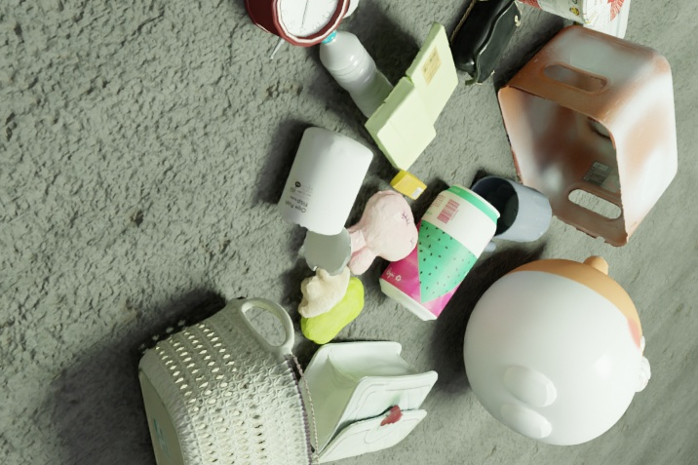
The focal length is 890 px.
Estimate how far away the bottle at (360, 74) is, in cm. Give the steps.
Opposite edges: (327, 37), (381, 103)
Actual size: about 8.9 cm
Size in the image = sqrt((381 - 327)^2 + (103 - 37)^2) = 85 px
Distance from the camera = focal length * actual size / size in the image = 890 * 8.9 / 85 = 93.2 cm
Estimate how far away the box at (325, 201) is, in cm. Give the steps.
Opposite edges: (340, 133), (309, 268)
Actual size: about 14.8 cm
Size in the image = sqrt((340 - 309)^2 + (268 - 133)^2) = 139 px
Distance from the camera = focal length * actual size / size in the image = 890 * 14.8 / 139 = 94.8 cm
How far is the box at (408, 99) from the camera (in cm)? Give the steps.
Opposite edges: (449, 44), (378, 148)
Actual size: about 14.0 cm
Size in the image = sqrt((449 - 378)^2 + (148 - 44)^2) = 126 px
Distance from the camera = focal length * actual size / size in the image = 890 * 14.0 / 126 = 98.9 cm
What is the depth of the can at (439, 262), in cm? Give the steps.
Opposite edges: (479, 195), (402, 306)
Actual size: about 17.3 cm
Size in the image = sqrt((479 - 402)^2 + (306 - 195)^2) = 135 px
Distance from the camera = focal length * actual size / size in the image = 890 * 17.3 / 135 = 114.1 cm
